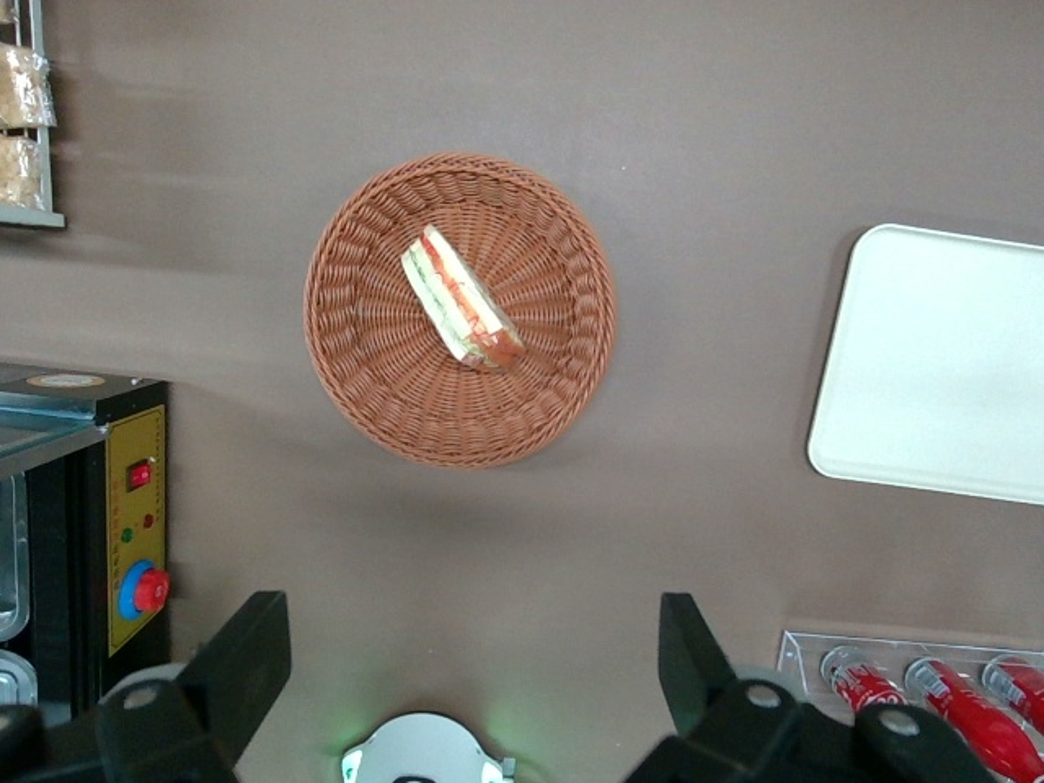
(1) Give your best guess for how wide the basket is.
1: 0.410 metres 2: 0.291 metres
Solution: 2
